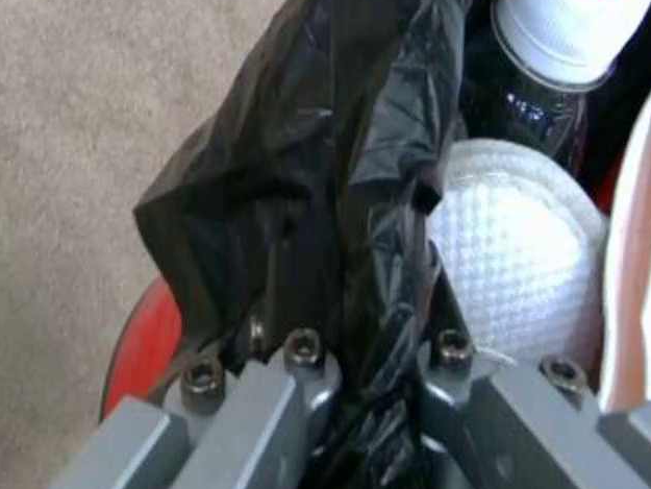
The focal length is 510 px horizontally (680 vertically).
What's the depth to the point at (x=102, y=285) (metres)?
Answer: 0.483 metres
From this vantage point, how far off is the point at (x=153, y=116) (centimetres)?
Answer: 56.0 centimetres
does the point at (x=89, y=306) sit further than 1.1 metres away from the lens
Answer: nope
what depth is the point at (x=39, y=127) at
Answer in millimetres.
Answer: 476 millimetres
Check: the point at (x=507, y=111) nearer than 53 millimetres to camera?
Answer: nope
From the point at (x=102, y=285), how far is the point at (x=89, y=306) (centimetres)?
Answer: 2.0 centimetres
